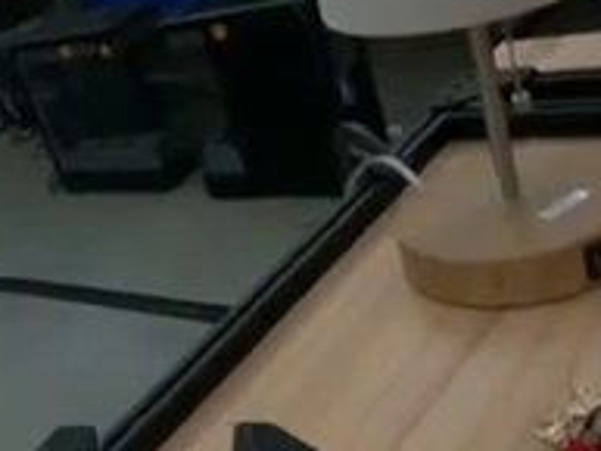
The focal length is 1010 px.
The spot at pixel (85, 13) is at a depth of 3.1 meters.
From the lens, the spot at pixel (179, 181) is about 3.1 meters away.
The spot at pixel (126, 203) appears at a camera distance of 3.1 meters.
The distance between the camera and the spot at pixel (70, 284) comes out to 2.7 meters.
